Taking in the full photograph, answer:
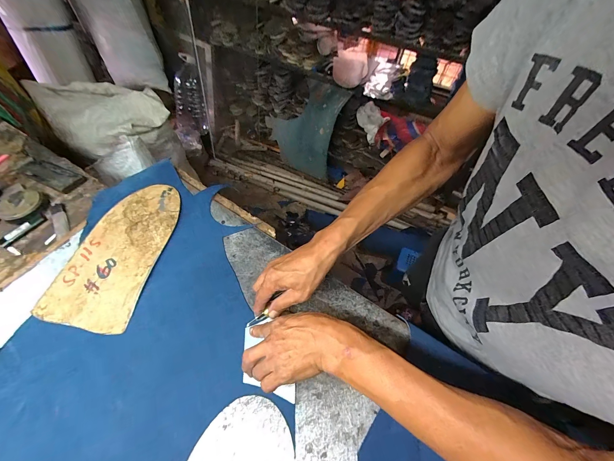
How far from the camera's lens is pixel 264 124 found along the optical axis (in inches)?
70.78

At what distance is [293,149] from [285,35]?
62.2cm

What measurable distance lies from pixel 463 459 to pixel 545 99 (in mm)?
304

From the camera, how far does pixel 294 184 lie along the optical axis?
5.830 feet

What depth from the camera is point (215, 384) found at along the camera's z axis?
1.184ft

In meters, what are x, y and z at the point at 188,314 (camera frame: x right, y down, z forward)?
(-0.188, 0.132, 0.409)

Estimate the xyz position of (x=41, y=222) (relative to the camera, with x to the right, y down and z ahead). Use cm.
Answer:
(-53.6, -1.6, 52.3)

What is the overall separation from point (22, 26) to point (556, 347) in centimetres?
236.5

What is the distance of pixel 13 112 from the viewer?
0.802m

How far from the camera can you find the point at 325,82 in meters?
1.438

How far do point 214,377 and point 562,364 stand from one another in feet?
1.292

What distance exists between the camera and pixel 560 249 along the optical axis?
0.216m

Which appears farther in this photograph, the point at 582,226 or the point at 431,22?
the point at 431,22

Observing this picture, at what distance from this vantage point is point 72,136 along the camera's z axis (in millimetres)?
992

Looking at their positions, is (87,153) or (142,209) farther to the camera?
(87,153)

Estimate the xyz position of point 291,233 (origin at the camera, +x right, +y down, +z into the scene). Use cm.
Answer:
(-9.4, 1.9, 159.2)

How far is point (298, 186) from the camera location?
1773 mm

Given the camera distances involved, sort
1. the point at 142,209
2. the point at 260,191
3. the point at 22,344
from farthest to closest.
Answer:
1. the point at 260,191
2. the point at 142,209
3. the point at 22,344

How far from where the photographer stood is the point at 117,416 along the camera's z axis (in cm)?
33.2

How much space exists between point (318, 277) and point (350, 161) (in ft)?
4.817

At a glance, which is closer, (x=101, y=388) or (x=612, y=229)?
(x=612, y=229)

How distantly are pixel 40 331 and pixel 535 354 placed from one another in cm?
64.6

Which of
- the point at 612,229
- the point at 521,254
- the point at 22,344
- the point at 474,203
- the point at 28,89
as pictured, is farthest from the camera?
the point at 28,89
